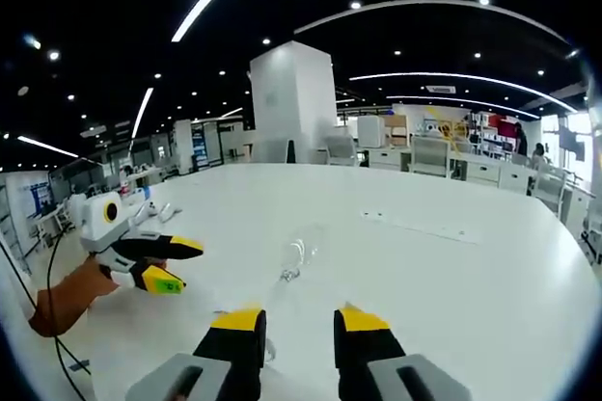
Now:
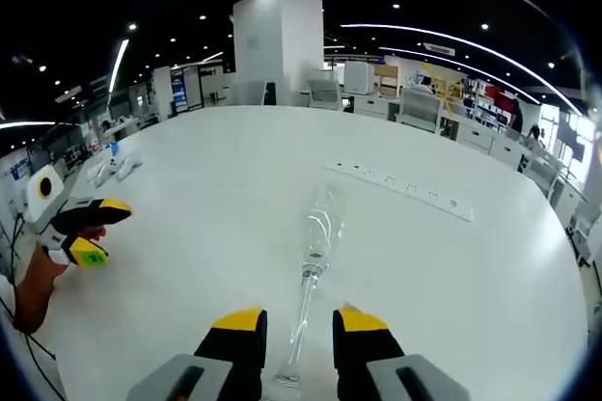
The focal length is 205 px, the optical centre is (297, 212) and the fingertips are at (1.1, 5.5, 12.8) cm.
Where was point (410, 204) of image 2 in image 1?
[422, 239]
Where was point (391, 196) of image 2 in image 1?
[402, 233]
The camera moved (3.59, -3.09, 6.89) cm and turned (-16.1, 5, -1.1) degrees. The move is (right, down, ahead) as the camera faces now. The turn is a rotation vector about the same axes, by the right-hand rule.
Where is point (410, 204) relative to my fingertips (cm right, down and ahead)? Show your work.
Same point in image 1: (422, 239)
Lens distortion: too large to triangulate
Depth by eye: about 28.8 cm
Right of the camera: about 17.9 cm
Down from the camera: about -1.2 cm
Offset = (right, down, depth) - fingertips = (17.9, -1.2, 28.8) - (1.1, 5.5, 12.8) = (16.8, -6.7, 16.0) cm
Between the fingers? no
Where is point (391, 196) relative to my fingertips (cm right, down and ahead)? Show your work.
Same point in image 1: (402, 233)
Lens distortion: too large to triangulate
Depth by eye: about 30.9 cm
Right of the camera: about 15.3 cm
Down from the camera: about -2.6 cm
Offset = (right, down, depth) - fingertips = (15.3, -2.6, 30.9) - (1.1, 5.5, 12.8) = (14.2, -8.1, 18.1) cm
Between the fingers? no
